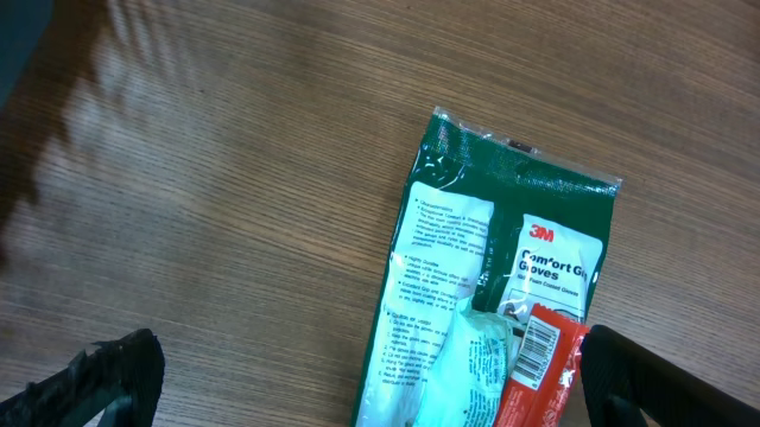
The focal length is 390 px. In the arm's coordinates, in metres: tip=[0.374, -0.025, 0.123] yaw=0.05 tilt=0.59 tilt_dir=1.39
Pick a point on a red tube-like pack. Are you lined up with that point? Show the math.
Red tube-like pack: at (544, 371)
Going straight down, the gripper lands at: (345, 297)
Gap right in the picture ~ 0.094 m
Gap up in the picture ~ -0.031 m
Picture right, in the arm's axes = (cos(yaw), sin(yaw)) = (cos(0.05), sin(0.05)) = (0.999, 0.050)
Picture up, in the arm's axes = (-sin(yaw), cos(yaw)) = (-0.050, 0.999)
Move = gap right * picture right + gap up * picture up = 0.094 * (0.999, 0.050) + (-0.031) * (-0.050, 0.999) = (0.095, -0.026) m
New position = tip + move = (0.374, -0.025) + (0.095, -0.026) = (0.469, -0.051) m
Distance to move = sqrt(0.095**2 + (-0.026)**2) = 0.098 m
Lined up (within 0.02 m)? 0.098 >= 0.02, so no
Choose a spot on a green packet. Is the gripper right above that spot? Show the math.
Green packet: at (502, 231)
Going straight down, the gripper lands at: (345, 297)
Gap right in the picture ~ 0.092 m
Gap up in the picture ~ 0.039 m
Picture right, in the arm's axes = (cos(yaw), sin(yaw)) = (cos(0.05), sin(0.05)) = (0.999, 0.050)
Picture up, in the arm's axes = (-sin(yaw), cos(yaw)) = (-0.050, 0.999)
Move = gap right * picture right + gap up * picture up = 0.092 * (0.999, 0.050) + 0.039 * (-0.050, 0.999) = (0.090, 0.044) m
New position = tip + move = (0.374, -0.025) + (0.090, 0.044) = (0.464, 0.019) m
Distance to move = sqrt(0.090**2 + 0.044**2) = 0.100 m
Lined up (within 0.02 m)? 0.100 >= 0.02, so no
